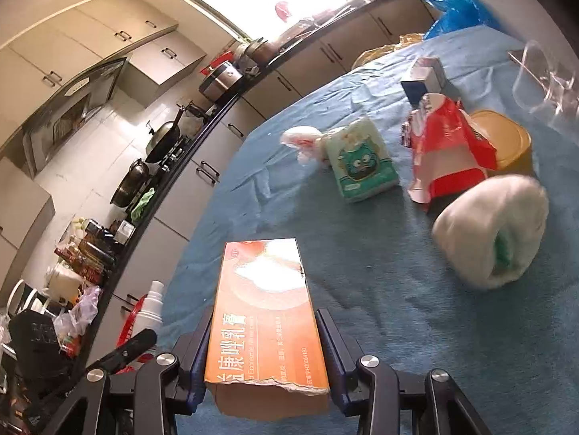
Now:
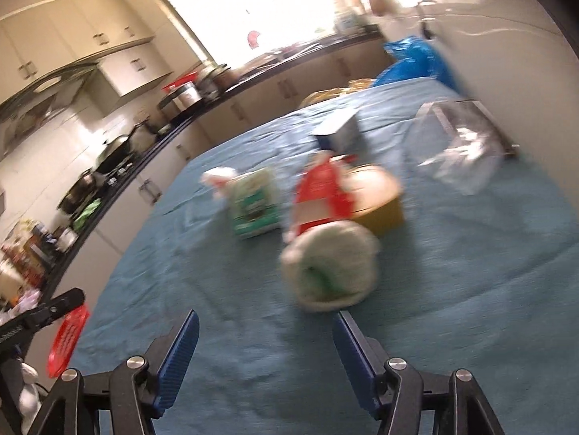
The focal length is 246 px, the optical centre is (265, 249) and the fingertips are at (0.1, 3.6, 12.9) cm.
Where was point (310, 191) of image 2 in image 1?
[441, 137]
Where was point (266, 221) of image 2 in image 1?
[382, 177]
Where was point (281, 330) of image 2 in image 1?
[431, 315]
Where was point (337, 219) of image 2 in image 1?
[487, 171]
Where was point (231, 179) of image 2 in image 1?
[319, 135]
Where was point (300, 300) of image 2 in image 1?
[481, 277]
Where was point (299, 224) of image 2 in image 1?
[432, 179]
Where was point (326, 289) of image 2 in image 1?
[498, 261]
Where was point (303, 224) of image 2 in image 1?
[438, 179]
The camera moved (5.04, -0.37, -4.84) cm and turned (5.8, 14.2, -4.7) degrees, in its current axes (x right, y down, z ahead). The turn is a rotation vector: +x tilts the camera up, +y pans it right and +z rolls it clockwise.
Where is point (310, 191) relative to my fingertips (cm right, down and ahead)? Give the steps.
In image 1: (441, 137)
Lens distortion: too large to triangulate
Depth ≈ 19.8 cm
Right of the camera ≈ 3.8 cm
Down from the camera ≈ -4.8 cm
Offset = (right, down, depth) - fingertips = (3.8, -4.8, 19.8) - (0.1, 3.6, 12.9) = (3.7, -8.4, 6.9) cm
Between the fingers? no
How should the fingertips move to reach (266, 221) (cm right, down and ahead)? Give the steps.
In image 1: (382, 177)
Lens distortion: too large to triangulate
Depth ≈ 25.5 cm
Right of the camera = (x - centre x) · depth / focal length = (266 - 265) · 25.5 / 246 = 0.1 cm
Down from the camera = (y - centre y) · depth / focal length = (221 - 249) · 25.5 / 246 = -2.9 cm
Offset = (right, down, depth) - fingertips = (0.1, -2.9, 25.5) - (0.1, 3.6, 12.9) = (0.0, -6.5, 12.6) cm
Between the fingers? no
